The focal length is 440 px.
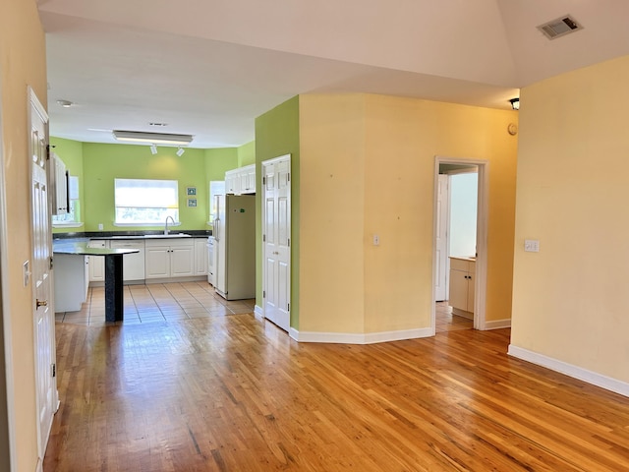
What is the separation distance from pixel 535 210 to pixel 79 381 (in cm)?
431

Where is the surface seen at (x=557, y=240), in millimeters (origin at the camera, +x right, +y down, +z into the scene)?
(2186, 40, 3928)

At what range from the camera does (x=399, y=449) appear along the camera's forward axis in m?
2.59

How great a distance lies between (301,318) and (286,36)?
2.79m

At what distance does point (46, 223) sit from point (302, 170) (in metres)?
2.50

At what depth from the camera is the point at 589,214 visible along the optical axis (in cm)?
367

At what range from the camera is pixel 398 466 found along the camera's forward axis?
2.42 m

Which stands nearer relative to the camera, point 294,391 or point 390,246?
point 294,391

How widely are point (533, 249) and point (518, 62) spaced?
1.76 metres

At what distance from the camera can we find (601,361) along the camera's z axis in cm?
356

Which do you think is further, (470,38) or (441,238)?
(441,238)

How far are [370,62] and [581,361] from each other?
310 centimetres

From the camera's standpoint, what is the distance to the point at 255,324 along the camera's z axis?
17.8 feet

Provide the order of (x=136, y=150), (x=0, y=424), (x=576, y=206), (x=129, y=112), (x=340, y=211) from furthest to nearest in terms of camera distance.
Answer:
(x=136, y=150) > (x=129, y=112) > (x=340, y=211) > (x=576, y=206) > (x=0, y=424)

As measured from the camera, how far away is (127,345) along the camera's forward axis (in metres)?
4.55

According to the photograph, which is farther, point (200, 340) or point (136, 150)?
point (136, 150)

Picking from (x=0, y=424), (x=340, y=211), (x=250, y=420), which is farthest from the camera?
(x=340, y=211)

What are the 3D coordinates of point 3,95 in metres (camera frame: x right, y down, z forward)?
(-1.21, -0.55, 1.70)

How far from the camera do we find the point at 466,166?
19.5 ft

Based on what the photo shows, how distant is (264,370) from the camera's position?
3.89 metres

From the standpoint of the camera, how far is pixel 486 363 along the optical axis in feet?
13.5

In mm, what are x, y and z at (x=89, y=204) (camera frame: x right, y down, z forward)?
(-4340, -617, 8445)

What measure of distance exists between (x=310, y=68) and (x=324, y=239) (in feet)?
5.75
